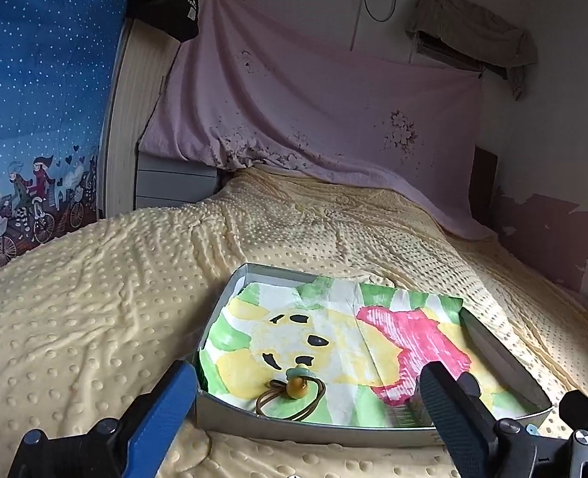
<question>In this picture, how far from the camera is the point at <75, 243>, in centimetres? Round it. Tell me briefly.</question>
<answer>In this image, the depth of the point at <75, 243> is roughly 37 centimetres.</answer>
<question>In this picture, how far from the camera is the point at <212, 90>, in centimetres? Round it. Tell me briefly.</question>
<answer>In this image, the depth of the point at <212, 90> is roughly 132 centimetres.</answer>
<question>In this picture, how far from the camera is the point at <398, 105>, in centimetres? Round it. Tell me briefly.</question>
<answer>In this image, the depth of the point at <398, 105> is roughly 148 centimetres.</answer>
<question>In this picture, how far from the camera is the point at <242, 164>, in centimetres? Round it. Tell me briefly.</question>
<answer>In this image, the depth of the point at <242, 164> is roughly 126 centimetres.</answer>
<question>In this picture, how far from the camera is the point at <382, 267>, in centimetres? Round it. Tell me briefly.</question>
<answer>In this image, the depth of the point at <382, 267> is roughly 59 centimetres.</answer>
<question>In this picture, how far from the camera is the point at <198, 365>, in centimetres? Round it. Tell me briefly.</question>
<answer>In this image, the depth of the point at <198, 365> is roughly 19 centimetres.</answer>
